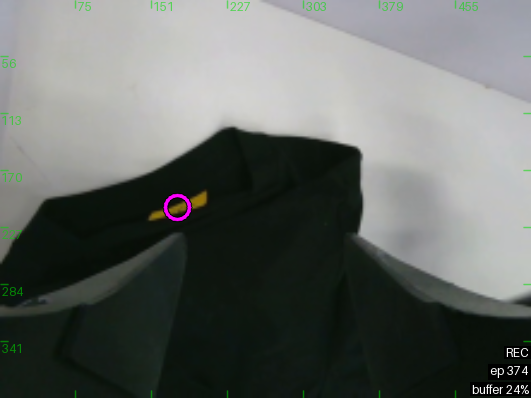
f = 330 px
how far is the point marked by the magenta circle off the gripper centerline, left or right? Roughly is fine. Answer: Left 69 mm.
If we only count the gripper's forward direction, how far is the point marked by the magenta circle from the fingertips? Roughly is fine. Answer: 78 mm.
